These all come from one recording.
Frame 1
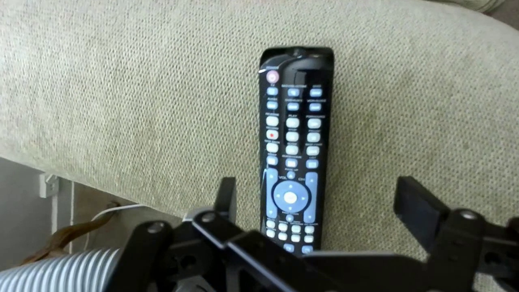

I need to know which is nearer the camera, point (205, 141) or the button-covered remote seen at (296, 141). the button-covered remote seen at (296, 141)
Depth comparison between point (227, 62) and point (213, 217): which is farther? point (227, 62)
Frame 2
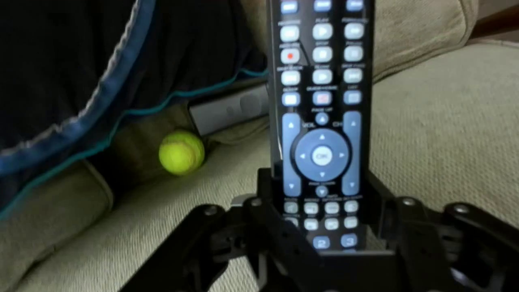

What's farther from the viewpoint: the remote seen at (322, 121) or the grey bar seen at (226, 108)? the grey bar
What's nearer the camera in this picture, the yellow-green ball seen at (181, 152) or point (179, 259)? point (179, 259)
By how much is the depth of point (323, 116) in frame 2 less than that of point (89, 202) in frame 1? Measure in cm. 100 cm
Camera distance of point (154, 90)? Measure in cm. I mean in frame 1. 25 cm
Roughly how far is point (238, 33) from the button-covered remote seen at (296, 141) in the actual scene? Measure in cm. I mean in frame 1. 11 cm
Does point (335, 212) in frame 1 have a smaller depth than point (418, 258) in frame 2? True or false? false
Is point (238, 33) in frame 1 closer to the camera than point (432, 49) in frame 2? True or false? true
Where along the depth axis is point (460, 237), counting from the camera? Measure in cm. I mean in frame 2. 11 cm
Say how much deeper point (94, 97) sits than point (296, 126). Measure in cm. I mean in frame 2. 9 cm
